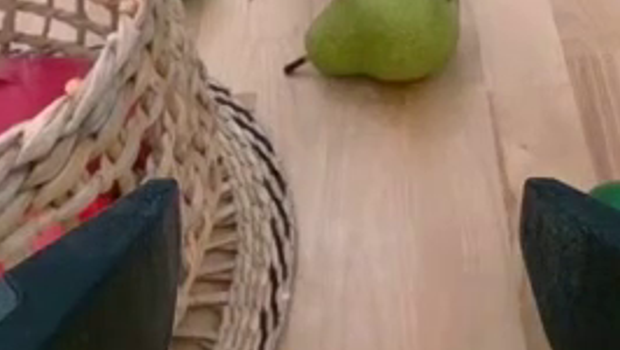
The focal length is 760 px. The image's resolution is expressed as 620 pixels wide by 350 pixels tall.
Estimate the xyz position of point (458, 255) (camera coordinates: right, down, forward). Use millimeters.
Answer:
(73, 39, 383)

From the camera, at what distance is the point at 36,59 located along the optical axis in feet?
1.275

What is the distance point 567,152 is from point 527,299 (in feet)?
0.290

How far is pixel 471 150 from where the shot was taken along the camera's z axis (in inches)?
16.47

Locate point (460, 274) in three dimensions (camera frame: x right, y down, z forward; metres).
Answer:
(0.072, 0.047, 0.377)

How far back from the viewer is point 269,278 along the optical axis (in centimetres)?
39.0

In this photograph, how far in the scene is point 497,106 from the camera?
433 mm

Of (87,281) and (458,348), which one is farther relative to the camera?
(458,348)

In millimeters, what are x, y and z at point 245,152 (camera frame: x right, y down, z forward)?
(-38, -14, 440)

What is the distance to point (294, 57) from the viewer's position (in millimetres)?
488

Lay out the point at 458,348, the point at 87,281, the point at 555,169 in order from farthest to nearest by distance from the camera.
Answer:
the point at 555,169 → the point at 458,348 → the point at 87,281

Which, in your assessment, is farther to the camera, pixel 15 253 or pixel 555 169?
pixel 555 169

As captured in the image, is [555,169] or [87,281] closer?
[87,281]

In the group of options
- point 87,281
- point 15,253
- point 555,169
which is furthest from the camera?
point 555,169

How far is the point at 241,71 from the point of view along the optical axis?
0.488 m

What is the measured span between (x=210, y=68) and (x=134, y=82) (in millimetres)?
260

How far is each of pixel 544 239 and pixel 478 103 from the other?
0.345m

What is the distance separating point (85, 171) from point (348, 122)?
24.0 centimetres

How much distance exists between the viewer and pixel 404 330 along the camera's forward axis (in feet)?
1.203

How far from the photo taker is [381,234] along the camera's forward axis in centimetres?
39.8

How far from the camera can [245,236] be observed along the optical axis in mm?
405

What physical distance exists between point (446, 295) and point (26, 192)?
0.222 metres

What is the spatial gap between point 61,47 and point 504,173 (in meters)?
0.273
